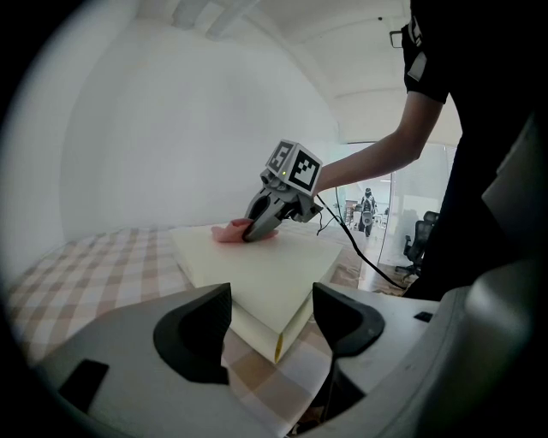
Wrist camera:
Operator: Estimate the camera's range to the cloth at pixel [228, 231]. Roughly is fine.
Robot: It's roughly 22cm from the lens.
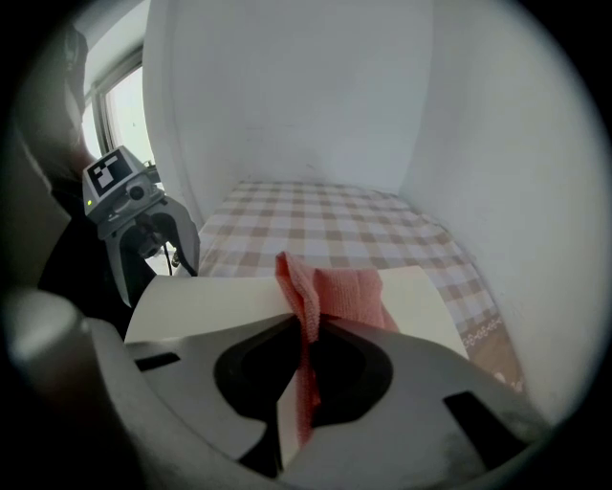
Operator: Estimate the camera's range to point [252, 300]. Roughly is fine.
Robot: It's roughly 12cm from the lens.
